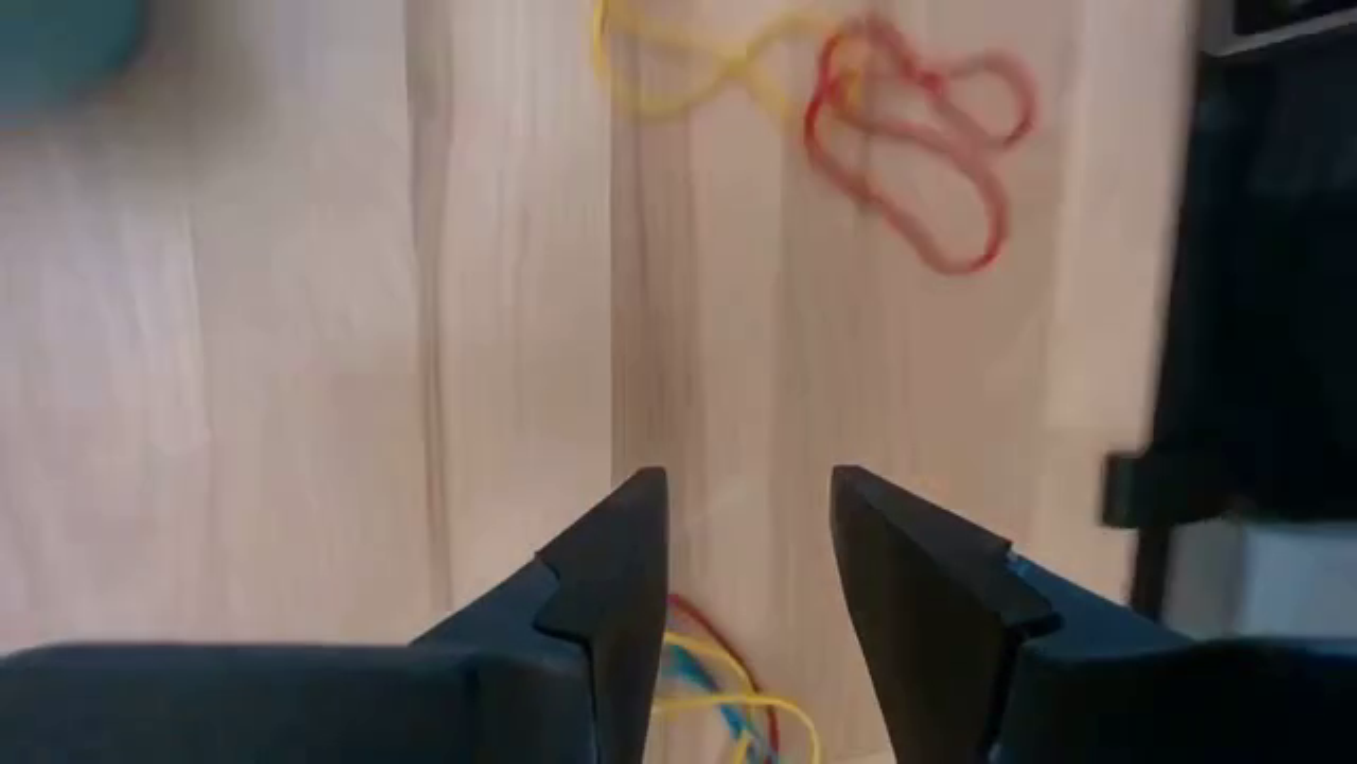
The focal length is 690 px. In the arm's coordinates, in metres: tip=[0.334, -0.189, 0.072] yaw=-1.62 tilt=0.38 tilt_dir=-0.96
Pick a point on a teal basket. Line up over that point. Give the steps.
Teal basket: pixel (68, 39)
Where the gripper would land: (636, 426)
Gap right in the image ≈ -0.109 m
Gap up in the image ≈ 0.080 m
Image right, in the arm's axes = (cos(yaw), sin(yaw)) = (cos(-1.62), sin(-1.62)) = (-0.049, -0.999)
Image up, in the arm's axes = (-sin(yaw), cos(yaw)) = (0.999, -0.049)
Move = gap right * image right + gap up * image up = -0.109 * (-0.049, -0.999) + 0.080 * (0.999, -0.049) = (0.085, 0.105) m
Goal = tip + move = (0.334, -0.189) + (0.085, 0.105) = (0.419, -0.084) m
Distance to move = sqrt(0.085^2 + 0.105^2) = 0.135 m
Lined up before moving (within 0.02 m)? 0.135 >= 0.02, so no
